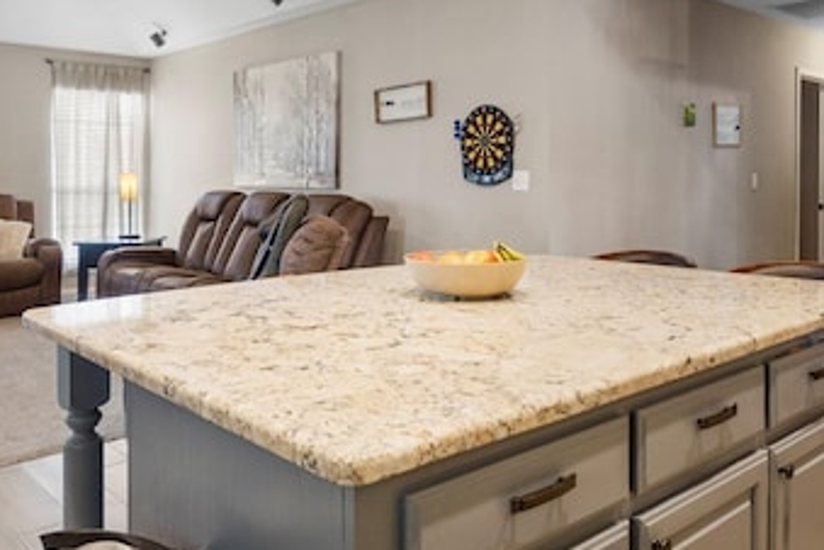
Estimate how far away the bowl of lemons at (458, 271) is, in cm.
180.6
